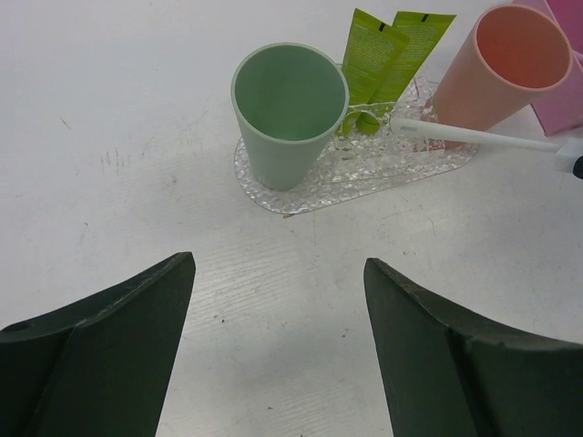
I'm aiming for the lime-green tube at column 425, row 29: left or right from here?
right
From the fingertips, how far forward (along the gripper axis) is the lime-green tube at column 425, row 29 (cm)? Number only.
20.8
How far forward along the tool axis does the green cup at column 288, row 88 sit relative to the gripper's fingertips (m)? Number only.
0.209
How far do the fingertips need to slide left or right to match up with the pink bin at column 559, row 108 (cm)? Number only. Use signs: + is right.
+31.1
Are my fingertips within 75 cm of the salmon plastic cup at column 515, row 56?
Yes
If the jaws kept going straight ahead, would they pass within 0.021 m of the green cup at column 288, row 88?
No
